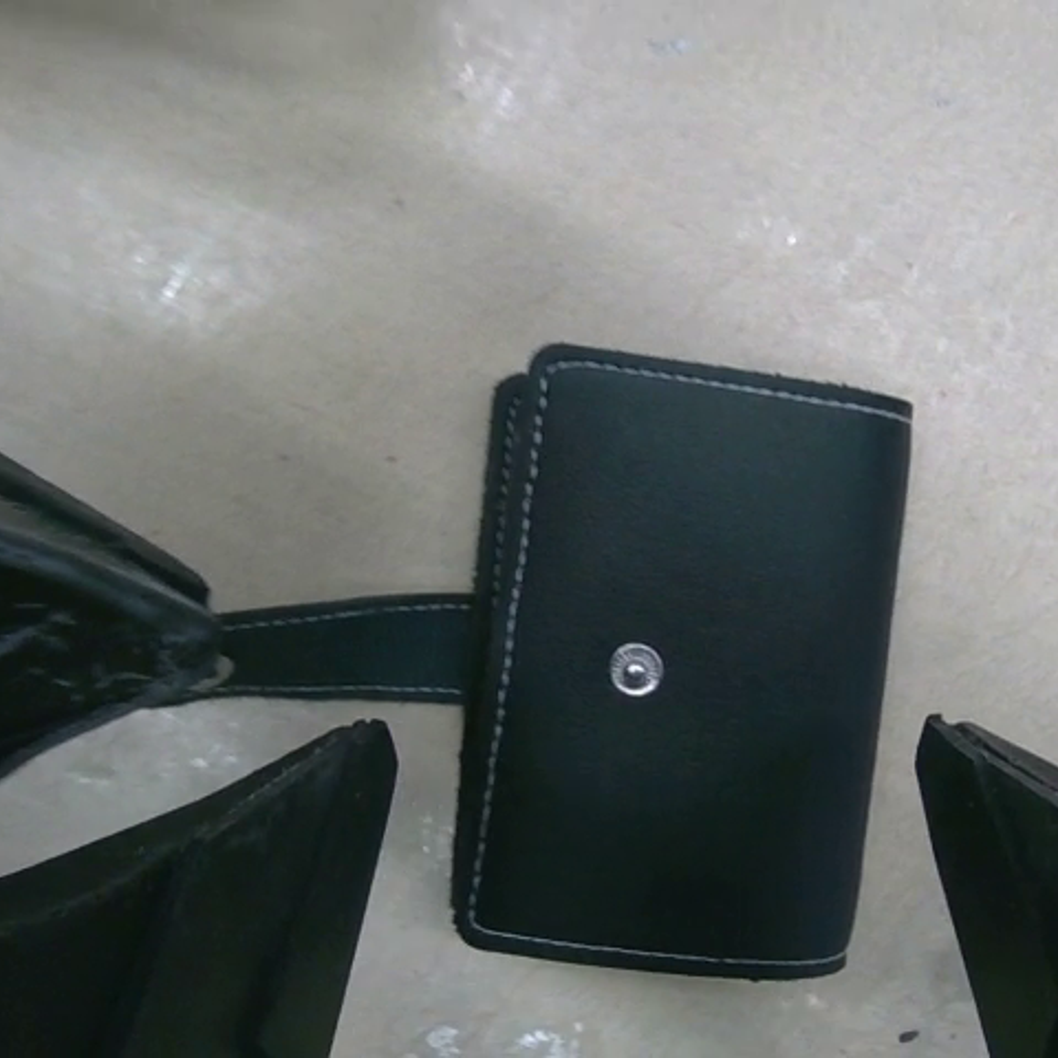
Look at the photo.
The span of the black card holder at column 688, row 662 from edge to edge is 0.073 m.
Measured from the camera, the black card holder at column 688, row 662 is 0.165 m away.
Seen from the camera, the black strap at column 347, row 644 lies at a depth of 0.178 m.
